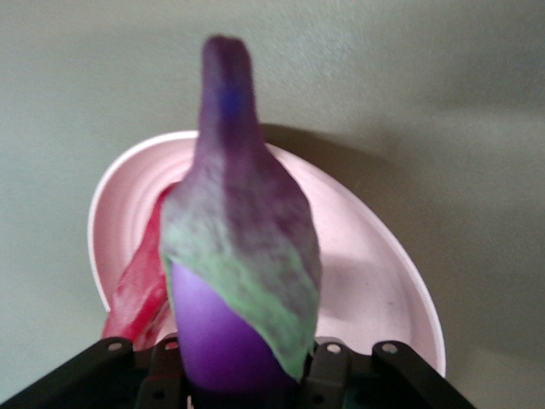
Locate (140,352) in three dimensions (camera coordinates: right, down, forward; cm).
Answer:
(-4.6, 4.9, 11.2)

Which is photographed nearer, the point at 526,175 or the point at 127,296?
the point at 526,175

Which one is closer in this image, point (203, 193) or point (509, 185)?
point (203, 193)

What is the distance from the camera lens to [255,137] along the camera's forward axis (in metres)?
0.11

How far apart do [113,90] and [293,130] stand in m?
0.11

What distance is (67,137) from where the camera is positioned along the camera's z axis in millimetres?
210

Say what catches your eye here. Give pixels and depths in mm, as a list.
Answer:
- red chili [137,290]: 153 mm
- purple eggplant [243,247]: 85 mm
- pink plate [375,273]: 146 mm

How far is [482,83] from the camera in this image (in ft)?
0.36

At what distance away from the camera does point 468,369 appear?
151 millimetres

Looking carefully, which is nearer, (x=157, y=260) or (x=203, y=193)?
(x=203, y=193)

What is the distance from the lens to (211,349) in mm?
84

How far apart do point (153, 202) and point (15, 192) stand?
6.65 inches

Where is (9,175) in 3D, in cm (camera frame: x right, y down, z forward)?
(-20.7, -2.6, 25.5)

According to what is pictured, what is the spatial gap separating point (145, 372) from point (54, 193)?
19.2 cm

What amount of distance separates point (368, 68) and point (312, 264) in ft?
0.25

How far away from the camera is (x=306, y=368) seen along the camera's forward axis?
101mm

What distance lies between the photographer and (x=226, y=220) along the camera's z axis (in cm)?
8.8

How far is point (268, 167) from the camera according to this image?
0.334 feet
